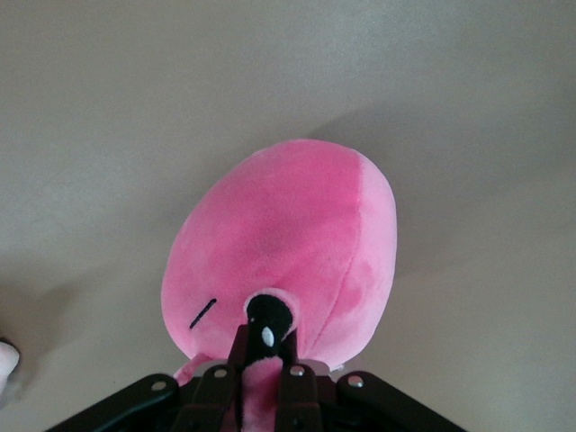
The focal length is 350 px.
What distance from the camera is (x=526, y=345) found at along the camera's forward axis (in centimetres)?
34.3

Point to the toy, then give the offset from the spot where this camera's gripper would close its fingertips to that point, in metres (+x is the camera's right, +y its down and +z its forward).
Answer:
[288,233], offset (0.010, -0.052, 0.000)

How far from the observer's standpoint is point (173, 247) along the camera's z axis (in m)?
0.189

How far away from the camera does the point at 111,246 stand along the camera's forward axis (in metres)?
0.348

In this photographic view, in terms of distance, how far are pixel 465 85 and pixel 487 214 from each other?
0.368 ft

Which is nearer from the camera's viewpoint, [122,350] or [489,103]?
[489,103]

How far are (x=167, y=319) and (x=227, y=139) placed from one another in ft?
0.585

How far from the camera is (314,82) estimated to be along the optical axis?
28.1 centimetres

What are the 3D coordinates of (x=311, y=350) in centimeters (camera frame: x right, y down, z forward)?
(1.0, 5.9, 15.4)

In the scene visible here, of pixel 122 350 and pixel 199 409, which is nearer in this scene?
pixel 199 409

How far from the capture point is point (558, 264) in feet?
1.026

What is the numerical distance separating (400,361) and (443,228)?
0.498ft

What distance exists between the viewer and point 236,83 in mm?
286

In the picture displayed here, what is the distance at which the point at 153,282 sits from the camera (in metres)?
0.358

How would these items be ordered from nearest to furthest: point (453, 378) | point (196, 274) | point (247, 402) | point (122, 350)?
point (247, 402) → point (196, 274) → point (453, 378) → point (122, 350)

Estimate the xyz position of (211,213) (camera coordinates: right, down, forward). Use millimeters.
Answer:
(-40, -2, 178)

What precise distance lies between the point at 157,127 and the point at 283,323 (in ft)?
0.771

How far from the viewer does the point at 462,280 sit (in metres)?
0.326
